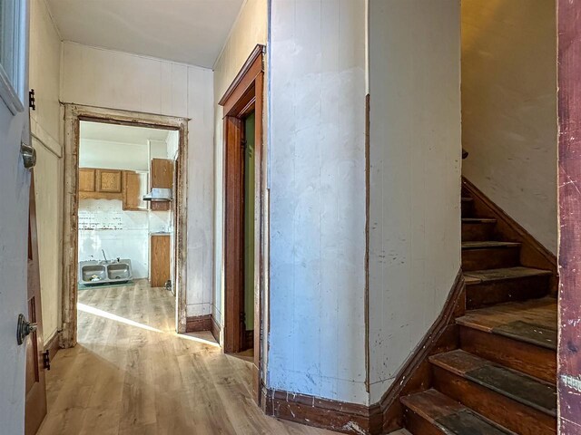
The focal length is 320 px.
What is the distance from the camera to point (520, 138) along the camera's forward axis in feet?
8.29

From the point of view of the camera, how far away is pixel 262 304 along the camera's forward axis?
6.19ft

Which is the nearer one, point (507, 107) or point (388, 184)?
point (388, 184)

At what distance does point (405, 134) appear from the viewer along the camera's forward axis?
168 cm

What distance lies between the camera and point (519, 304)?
2.05 m

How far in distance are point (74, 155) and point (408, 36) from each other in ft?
9.09

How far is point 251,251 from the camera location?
2.79m

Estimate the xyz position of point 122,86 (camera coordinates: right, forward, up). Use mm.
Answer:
(-1563, 2971, 1217)

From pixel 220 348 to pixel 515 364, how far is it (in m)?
2.12

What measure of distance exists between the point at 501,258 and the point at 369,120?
5.32 ft

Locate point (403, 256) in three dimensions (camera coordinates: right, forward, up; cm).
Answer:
(59, 166, -20)

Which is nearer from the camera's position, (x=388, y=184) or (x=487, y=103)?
(x=388, y=184)

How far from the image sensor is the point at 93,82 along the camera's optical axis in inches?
113

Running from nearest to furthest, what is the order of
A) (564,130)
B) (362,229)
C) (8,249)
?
(564,130), (8,249), (362,229)

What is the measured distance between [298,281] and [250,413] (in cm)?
81

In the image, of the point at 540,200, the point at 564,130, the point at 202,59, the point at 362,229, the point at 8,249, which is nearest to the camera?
the point at 564,130

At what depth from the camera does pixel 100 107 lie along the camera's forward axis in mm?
2891

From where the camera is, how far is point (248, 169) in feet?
9.22

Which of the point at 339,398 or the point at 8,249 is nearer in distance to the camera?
the point at 8,249

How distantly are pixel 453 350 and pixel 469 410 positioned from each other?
0.33 m

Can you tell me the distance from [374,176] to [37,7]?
101 inches

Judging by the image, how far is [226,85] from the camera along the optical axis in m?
2.80

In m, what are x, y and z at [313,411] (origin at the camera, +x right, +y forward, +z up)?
(0.12, 1.70, -1.03)
